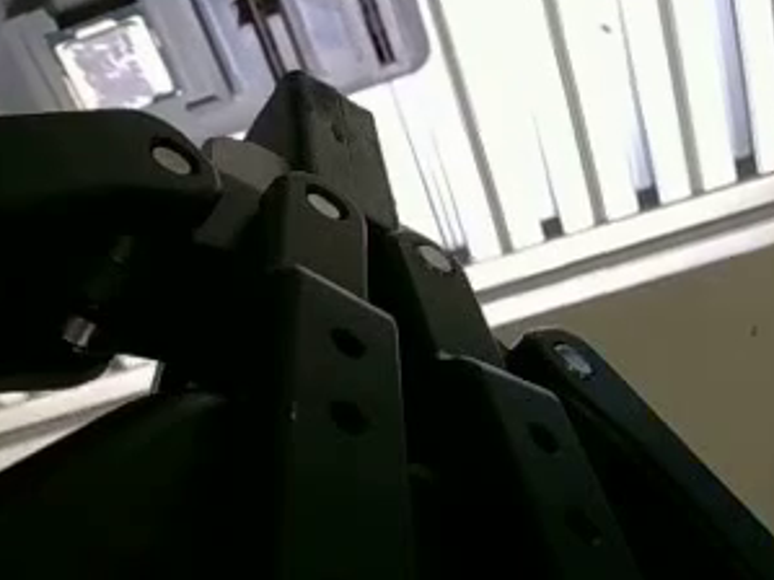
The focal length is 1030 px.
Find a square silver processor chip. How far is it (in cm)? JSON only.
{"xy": [110, 58], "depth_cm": 35.5}
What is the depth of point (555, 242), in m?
0.423
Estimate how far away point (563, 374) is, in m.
0.110
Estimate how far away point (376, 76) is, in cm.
37.4
